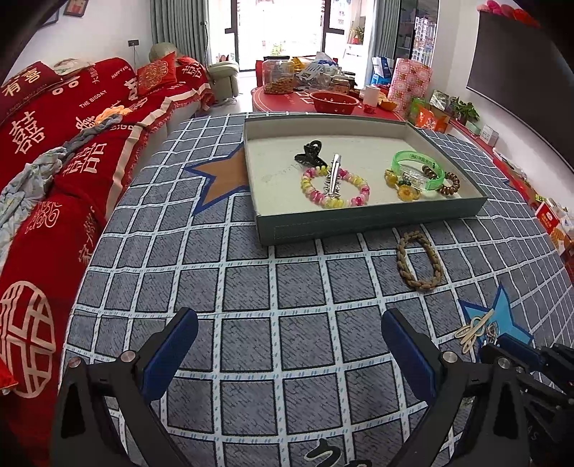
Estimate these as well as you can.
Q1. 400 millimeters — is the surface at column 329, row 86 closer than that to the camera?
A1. No

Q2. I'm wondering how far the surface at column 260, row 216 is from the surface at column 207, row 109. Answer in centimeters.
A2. Straight line: 231.1 centimeters.

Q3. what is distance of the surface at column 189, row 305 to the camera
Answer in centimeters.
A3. Depth: 14.7 centimeters.

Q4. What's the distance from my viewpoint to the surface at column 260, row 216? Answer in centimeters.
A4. Around 15.4 centimeters.

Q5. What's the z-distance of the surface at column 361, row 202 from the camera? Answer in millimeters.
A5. Close to 206 millimeters.

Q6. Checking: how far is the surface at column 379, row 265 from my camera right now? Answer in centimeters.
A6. 17.2 centimeters.

